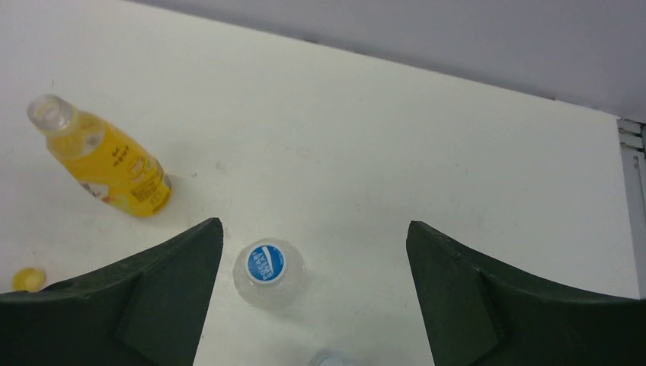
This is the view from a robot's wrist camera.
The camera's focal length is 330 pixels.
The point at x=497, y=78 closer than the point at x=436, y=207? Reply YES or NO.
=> NO
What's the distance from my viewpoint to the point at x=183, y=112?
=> approx. 503 millimetres
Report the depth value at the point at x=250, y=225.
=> approx. 450 millimetres
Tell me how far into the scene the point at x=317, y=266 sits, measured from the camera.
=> approx. 438 millimetres
